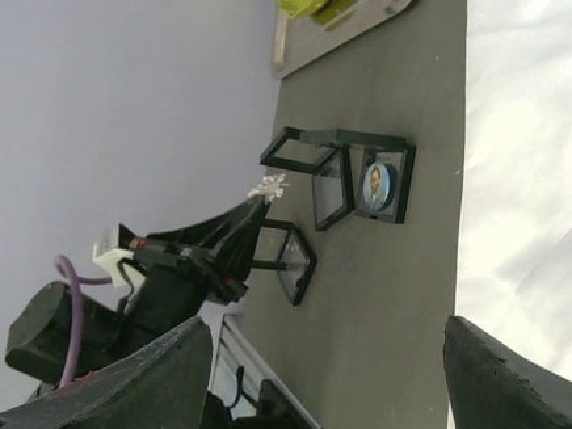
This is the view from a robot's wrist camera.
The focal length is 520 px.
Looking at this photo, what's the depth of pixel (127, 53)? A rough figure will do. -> approximately 73 cm
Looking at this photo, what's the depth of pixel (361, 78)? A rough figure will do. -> approximately 54 cm
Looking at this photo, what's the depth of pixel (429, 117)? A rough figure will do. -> approximately 43 cm
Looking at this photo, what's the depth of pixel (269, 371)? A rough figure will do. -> approximately 66 cm
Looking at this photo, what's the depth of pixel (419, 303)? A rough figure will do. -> approximately 41 cm
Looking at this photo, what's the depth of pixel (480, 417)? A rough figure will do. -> approximately 10 cm
